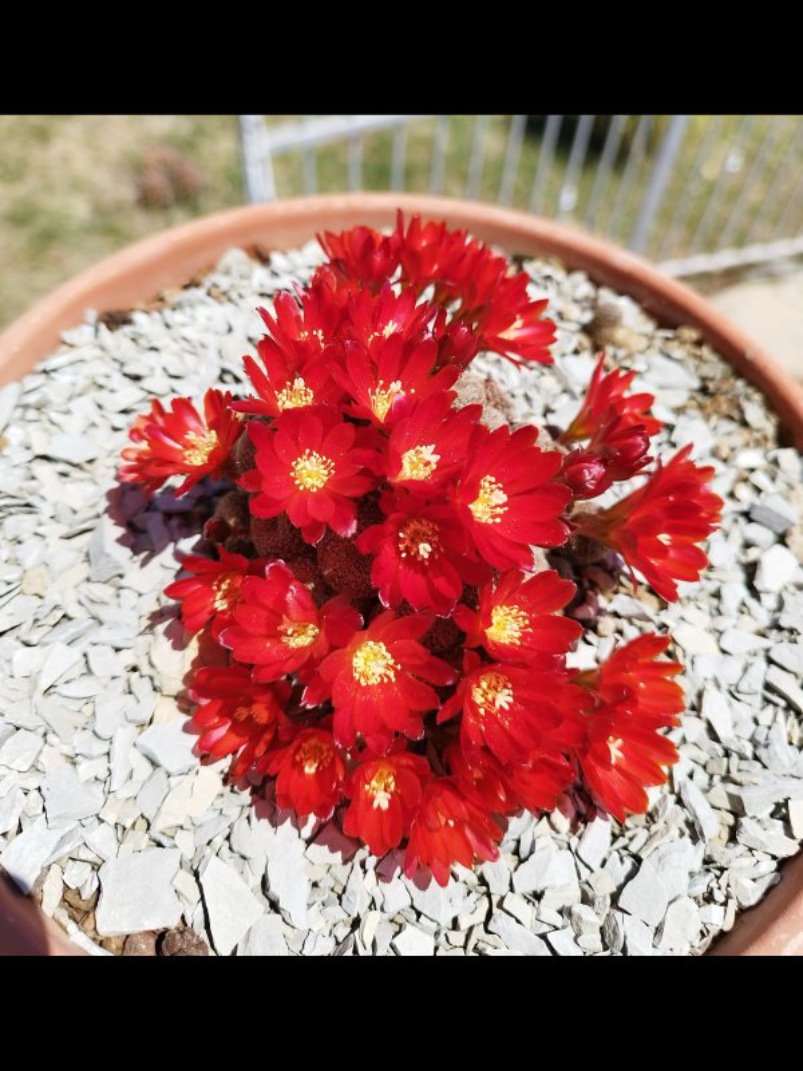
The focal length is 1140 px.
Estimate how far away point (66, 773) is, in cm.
32.0
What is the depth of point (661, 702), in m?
0.316
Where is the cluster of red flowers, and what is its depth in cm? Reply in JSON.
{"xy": [420, 561], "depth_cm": 27.7}
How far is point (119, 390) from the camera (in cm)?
39.6
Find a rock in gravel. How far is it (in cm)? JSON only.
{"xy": [228, 905], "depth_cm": 30.7}
